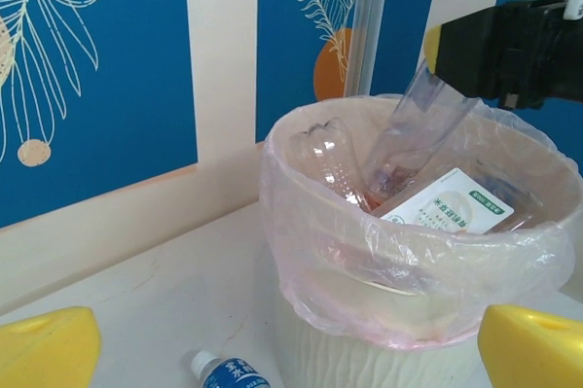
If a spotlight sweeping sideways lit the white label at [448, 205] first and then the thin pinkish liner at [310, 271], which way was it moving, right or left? Left
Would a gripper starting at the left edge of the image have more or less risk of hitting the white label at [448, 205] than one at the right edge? Less
